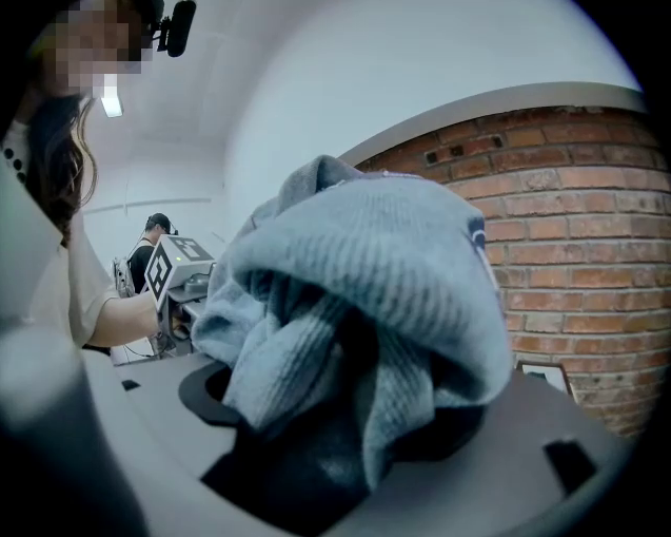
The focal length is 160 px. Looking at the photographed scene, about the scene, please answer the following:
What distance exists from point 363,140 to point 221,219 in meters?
2.293

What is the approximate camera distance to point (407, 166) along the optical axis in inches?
16.75

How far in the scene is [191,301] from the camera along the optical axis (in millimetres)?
126

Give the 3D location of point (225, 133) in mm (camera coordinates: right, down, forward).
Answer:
(-1634, -2048, 1656)

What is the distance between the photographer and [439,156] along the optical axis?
0.352 metres

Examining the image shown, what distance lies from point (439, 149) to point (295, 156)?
1.754ft

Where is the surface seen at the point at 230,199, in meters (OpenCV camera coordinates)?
(-1.269, -0.833, 1.620)

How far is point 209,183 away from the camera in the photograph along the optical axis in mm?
1743

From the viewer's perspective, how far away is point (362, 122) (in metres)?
0.347

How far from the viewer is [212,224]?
1.810m

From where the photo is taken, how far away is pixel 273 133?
0.671m

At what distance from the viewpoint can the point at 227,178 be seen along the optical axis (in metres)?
1.698

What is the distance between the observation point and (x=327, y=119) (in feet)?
1.389

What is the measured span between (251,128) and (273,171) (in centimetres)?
66.6

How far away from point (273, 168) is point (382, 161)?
57.1cm

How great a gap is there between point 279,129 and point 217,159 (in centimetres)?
213.0

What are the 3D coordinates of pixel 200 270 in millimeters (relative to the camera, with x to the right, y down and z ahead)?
(-163, 3, 157)
